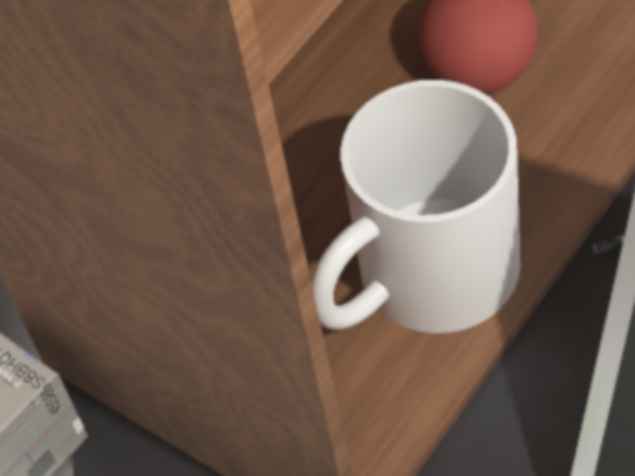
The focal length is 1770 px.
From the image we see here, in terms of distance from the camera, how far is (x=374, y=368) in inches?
30.49

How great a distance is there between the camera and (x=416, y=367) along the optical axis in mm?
772

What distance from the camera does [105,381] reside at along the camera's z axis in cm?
76.3

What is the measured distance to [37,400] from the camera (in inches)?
28.79

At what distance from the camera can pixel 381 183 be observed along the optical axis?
0.789 metres

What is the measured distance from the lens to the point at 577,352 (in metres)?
0.775
